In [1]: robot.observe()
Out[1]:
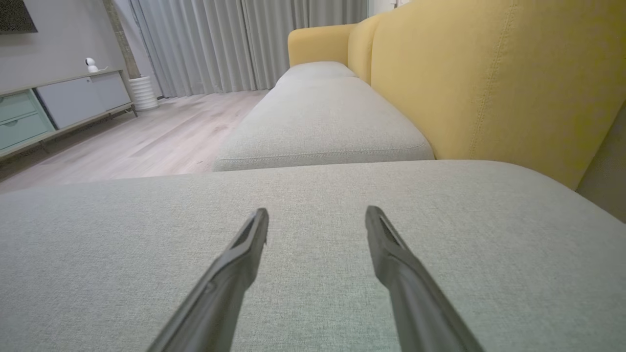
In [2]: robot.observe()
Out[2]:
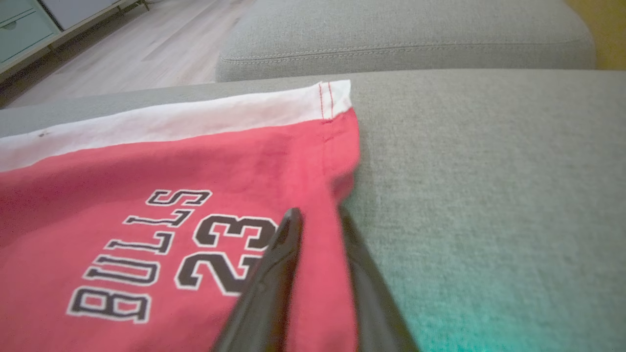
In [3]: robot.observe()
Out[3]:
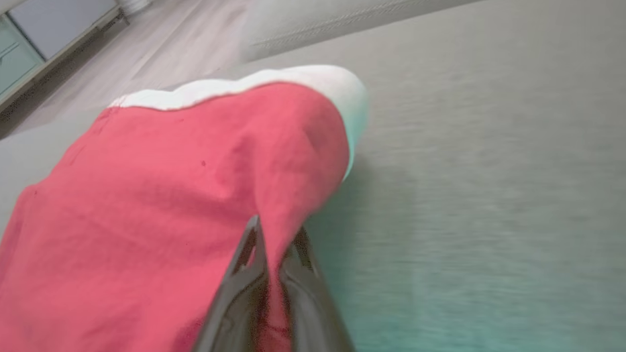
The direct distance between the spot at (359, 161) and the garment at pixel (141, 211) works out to 96 millimetres.
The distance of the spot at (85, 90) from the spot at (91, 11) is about 939 millimetres.
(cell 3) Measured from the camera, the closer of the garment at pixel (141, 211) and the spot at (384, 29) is the garment at pixel (141, 211).
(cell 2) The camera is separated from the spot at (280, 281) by 69 millimetres.
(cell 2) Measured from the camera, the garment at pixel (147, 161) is 110 millimetres away.
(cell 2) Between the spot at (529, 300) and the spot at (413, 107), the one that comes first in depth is the spot at (529, 300).
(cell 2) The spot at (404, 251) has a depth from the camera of 88 millimetres.
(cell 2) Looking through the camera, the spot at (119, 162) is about 109 millimetres away.
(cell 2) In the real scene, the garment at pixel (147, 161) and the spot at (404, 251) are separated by 118 millimetres, point to point.
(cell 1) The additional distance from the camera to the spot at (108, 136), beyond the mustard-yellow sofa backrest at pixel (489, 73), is 1637 millimetres.
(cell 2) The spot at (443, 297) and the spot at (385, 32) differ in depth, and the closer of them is the spot at (443, 297).
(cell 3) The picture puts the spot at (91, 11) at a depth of 2251 millimetres.
